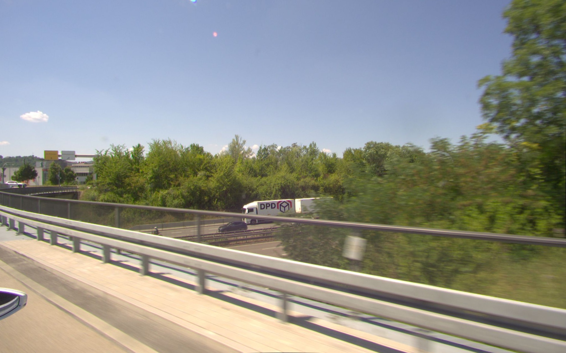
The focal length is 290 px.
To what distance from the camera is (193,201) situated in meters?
55.8

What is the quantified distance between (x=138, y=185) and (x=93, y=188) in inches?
566

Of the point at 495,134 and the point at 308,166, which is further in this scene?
the point at 308,166

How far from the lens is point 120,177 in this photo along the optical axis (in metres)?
62.3

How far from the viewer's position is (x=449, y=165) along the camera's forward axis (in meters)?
10.2

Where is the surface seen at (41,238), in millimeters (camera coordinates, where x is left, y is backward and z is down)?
(6133, -7349, 1384)

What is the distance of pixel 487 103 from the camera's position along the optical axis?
8.54m

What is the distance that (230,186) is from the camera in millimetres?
57495

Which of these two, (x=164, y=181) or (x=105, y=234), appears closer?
(x=105, y=234)

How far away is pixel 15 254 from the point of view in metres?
6.38

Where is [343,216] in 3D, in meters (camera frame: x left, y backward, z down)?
(-2.03, -9.73, 1.13)

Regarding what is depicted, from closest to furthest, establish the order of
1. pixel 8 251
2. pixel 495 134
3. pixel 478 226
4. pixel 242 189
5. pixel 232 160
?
pixel 478 226
pixel 8 251
pixel 495 134
pixel 242 189
pixel 232 160

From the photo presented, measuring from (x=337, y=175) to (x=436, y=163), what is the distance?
208ft

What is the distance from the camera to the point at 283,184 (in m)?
60.6

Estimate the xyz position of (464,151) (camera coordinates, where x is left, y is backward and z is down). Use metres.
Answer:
(-6.17, -9.87, -1.02)

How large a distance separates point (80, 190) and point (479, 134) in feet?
239

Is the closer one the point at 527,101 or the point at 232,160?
the point at 527,101

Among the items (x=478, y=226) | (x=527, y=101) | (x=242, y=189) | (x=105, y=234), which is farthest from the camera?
(x=242, y=189)

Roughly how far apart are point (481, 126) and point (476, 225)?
6593mm

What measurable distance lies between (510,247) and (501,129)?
377 cm

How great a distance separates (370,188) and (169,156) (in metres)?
59.1

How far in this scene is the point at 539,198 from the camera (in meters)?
8.26

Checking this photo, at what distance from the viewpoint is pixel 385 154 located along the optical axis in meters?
79.0
